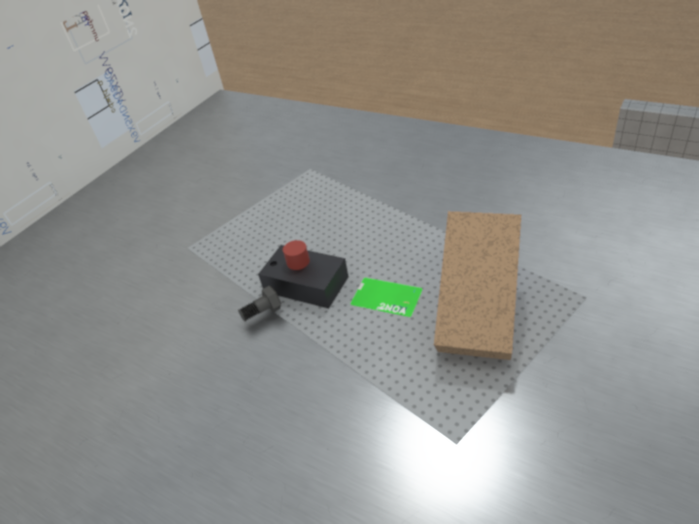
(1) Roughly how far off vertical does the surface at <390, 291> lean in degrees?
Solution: approx. 90 deg
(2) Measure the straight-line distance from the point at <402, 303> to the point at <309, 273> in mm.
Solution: approx. 131 millimeters
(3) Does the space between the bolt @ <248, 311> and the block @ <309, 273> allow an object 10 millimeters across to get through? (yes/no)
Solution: no
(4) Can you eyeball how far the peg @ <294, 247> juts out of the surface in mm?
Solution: approx. 26 millimeters
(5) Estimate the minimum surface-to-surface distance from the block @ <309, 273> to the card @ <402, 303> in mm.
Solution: approx. 22 millimeters
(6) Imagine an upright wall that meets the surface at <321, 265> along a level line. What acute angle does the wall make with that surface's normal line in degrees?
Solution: approx. 0 deg
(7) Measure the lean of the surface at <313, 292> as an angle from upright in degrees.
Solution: approx. 1 deg
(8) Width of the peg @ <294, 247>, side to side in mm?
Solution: approx. 32 millimeters
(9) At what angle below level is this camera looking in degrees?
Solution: approx. 42 deg
